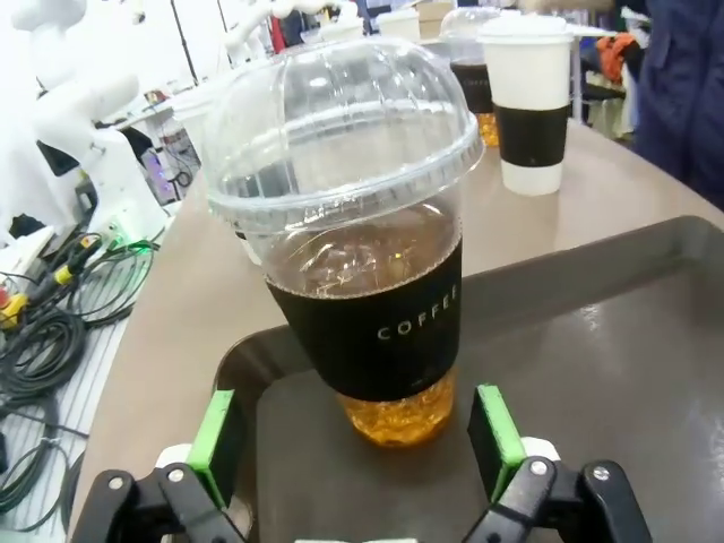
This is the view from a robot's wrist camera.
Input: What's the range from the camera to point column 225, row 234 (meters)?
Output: 0.440 meters.
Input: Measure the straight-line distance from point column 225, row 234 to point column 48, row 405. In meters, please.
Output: 0.400 meters.
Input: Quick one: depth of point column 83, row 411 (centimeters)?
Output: 45.4 centimeters.
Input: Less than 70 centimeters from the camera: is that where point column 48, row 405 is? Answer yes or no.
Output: Yes.
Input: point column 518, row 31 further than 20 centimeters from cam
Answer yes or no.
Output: Yes.
